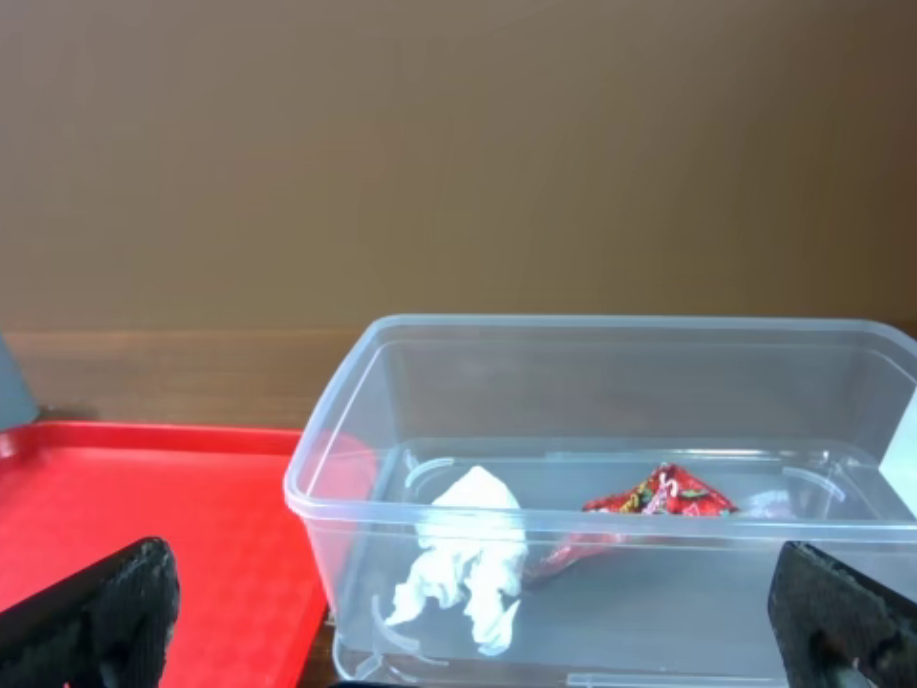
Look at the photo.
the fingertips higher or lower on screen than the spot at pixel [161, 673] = higher
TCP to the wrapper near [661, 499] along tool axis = 21.5 cm
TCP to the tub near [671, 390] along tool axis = 27.6 cm
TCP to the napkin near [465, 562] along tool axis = 13.0 cm
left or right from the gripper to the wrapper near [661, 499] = right
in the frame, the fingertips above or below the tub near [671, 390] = below
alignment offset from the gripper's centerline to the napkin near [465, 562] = left by 0.5 cm / down by 12.5 cm
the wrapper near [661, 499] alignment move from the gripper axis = right by 10.7 cm / down by 15.9 cm
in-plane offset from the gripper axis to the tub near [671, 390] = right by 12.4 cm / down by 12.2 cm
